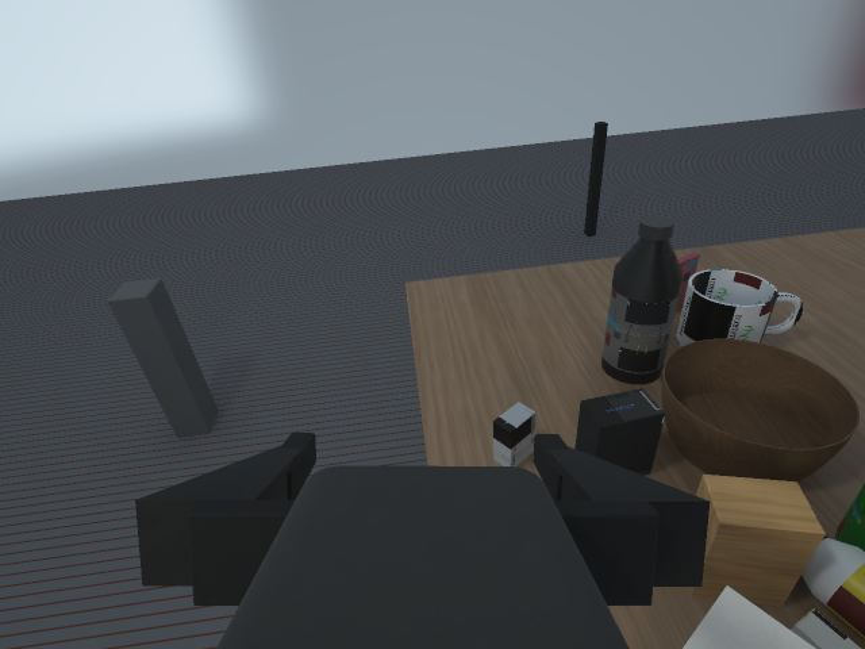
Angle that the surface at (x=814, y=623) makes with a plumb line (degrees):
90
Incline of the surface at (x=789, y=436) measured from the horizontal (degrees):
0
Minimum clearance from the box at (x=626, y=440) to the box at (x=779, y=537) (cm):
7
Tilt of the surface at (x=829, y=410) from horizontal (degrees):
79
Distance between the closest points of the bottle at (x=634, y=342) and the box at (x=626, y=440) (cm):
9
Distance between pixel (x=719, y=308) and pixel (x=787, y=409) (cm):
11
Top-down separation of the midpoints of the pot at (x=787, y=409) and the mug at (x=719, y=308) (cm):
16
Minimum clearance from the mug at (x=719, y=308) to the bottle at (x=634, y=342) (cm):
4
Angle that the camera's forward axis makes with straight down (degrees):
57
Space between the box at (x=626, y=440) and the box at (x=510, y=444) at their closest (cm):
4
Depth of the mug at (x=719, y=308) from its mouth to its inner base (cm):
7
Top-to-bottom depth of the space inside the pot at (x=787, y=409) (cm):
6
